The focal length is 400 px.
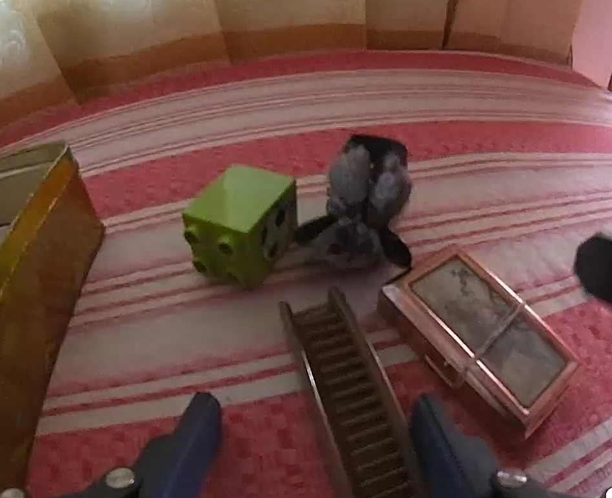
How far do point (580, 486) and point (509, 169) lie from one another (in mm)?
192

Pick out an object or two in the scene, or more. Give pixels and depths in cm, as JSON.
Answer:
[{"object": "long brown comb", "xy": [364, 440], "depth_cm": 9.9}, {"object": "gold tin tray", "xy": [4, 311], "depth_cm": 10.2}, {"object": "green block", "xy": [242, 233], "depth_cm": 13.7}, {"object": "copper-framed box", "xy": [480, 337], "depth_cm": 12.0}, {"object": "dark furry clip", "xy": [364, 220], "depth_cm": 13.0}]

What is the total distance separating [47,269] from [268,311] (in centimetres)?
9.2

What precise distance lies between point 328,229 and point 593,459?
131 mm

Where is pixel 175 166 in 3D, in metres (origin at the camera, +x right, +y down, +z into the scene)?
(-0.079, -0.052, 0.228)

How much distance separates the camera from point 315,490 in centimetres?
10.0

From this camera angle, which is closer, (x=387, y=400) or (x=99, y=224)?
(x=387, y=400)

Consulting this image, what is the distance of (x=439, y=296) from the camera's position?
0.132 metres

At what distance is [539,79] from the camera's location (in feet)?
1.274

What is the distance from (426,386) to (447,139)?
182 mm

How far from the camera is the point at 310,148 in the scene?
23.8 cm

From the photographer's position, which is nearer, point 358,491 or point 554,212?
point 358,491

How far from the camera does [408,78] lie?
0.336 m

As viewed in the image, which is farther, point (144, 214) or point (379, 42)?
point (379, 42)

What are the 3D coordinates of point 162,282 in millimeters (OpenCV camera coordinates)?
(-62, 13, 161)

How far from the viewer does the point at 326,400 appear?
0.359ft

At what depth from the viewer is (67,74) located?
31.5cm

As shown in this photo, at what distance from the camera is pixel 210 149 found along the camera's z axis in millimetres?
242
